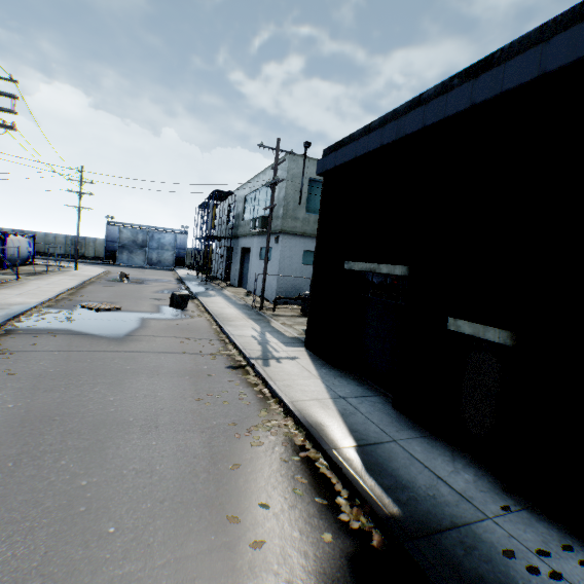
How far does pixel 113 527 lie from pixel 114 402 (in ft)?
11.2

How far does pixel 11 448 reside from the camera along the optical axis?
16.6ft

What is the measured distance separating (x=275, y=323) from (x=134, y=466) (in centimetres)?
1126

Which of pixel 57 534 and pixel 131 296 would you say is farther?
pixel 131 296

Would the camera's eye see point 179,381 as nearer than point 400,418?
No

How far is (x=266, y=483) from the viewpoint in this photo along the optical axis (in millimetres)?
4987

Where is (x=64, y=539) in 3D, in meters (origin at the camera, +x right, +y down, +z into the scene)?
(-2.53, 2.74, 3.69)

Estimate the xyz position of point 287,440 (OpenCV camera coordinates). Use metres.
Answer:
(-0.09, 2.76, 6.22)

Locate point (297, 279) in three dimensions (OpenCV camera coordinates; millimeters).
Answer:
(371, -901, 22449)

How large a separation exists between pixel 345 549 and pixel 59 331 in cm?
1163

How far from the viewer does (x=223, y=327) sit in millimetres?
13999

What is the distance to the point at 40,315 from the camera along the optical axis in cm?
1334

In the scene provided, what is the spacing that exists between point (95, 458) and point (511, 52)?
9400 mm

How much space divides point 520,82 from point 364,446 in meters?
5.83

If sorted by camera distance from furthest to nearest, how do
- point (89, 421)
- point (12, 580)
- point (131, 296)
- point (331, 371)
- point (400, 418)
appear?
point (131, 296), point (331, 371), point (400, 418), point (89, 421), point (12, 580)

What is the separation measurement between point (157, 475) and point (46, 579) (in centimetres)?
168

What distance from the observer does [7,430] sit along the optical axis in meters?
5.51

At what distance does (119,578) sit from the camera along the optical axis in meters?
3.35

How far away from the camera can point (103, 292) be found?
68.9 ft

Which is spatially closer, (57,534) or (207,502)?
(57,534)

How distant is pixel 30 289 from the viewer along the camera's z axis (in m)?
18.0

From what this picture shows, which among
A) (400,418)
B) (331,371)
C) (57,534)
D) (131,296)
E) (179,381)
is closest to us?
(57,534)

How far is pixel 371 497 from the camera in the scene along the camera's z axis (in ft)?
15.4
